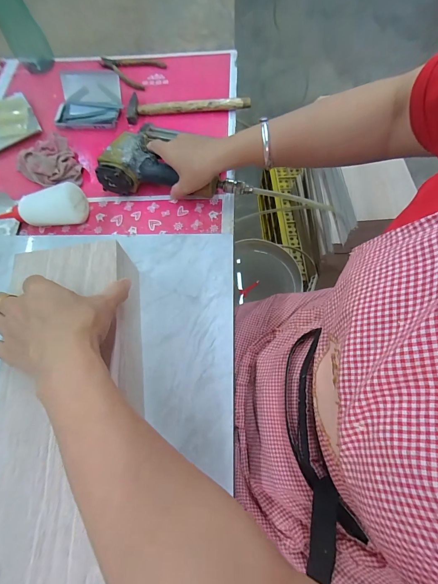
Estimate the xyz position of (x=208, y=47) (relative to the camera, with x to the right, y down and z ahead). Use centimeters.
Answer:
(-2.4, -57.4, 65.4)

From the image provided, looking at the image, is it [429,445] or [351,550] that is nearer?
[429,445]

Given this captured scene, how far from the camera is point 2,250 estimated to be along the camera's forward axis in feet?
1.488

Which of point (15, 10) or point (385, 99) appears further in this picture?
point (15, 10)

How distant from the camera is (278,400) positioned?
370 millimetres

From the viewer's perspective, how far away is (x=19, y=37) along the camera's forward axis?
0.619 m

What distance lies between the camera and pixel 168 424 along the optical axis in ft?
1.148

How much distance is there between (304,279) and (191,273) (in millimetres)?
515

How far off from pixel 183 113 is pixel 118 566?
2.160 feet

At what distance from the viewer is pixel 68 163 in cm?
52.1

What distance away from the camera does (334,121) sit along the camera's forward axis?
32.0cm

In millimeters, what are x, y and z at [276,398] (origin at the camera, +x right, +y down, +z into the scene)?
(76, 140, 372)

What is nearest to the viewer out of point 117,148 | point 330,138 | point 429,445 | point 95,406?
point 429,445

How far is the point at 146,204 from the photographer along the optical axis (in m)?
0.496

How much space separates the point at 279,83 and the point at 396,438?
1845 millimetres

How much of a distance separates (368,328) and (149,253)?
343mm

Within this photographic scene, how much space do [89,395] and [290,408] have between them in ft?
0.768

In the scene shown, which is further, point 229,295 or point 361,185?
point 361,185

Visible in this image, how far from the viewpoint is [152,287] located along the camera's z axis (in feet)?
1.379

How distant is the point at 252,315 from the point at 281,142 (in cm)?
27.9

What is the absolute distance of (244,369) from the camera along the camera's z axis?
46.9 cm

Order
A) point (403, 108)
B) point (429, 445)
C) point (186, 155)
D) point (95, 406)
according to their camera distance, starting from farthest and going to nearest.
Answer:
point (186, 155) → point (403, 108) → point (95, 406) → point (429, 445)

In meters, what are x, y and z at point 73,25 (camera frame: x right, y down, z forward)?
(-0.387, -0.711, 0.745)
